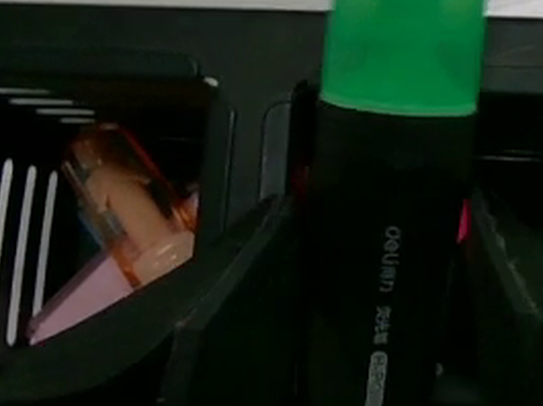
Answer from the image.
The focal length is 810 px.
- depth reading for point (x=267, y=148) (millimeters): 165
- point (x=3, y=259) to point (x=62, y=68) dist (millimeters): 81
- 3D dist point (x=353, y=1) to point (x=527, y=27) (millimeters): 48
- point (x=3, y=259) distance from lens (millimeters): 238
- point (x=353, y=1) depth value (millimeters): 128
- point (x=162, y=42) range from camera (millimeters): 172
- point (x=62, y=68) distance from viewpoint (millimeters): 176
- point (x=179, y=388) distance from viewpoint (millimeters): 79
